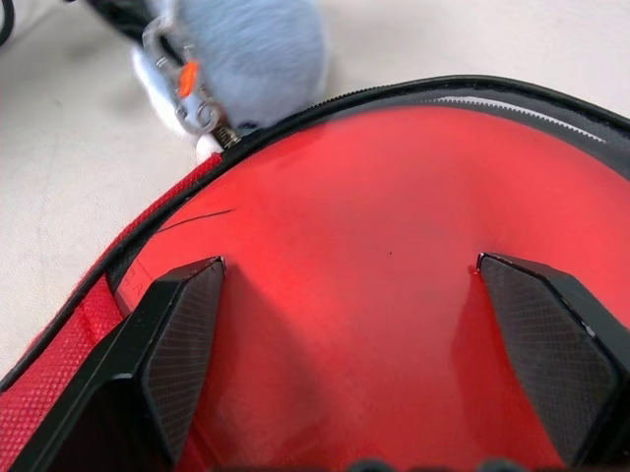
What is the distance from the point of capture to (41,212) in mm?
138

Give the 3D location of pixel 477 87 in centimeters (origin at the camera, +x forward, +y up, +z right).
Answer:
(13.8, 5.3, 6.0)

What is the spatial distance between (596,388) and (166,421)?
0.070m

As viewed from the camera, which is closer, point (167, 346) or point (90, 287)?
point (167, 346)

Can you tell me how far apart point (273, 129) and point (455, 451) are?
98 mm

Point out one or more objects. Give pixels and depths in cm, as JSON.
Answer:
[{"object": "paddle", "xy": [394, 255], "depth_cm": 10.5}]

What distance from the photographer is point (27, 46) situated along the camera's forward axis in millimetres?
184

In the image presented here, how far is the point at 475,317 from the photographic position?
0.096 m

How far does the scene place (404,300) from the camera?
0.099 m

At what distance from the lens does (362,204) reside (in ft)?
0.367

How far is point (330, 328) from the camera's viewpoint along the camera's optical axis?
0.095m

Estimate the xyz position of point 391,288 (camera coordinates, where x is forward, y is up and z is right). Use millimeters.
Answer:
(100, -14, 21)

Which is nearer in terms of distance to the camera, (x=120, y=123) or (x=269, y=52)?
(x=269, y=52)

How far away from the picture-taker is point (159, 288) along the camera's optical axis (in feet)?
0.249

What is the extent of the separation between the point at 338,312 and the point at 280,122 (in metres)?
0.062

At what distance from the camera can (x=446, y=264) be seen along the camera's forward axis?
0.104 metres

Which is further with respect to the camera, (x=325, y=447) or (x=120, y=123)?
(x=120, y=123)
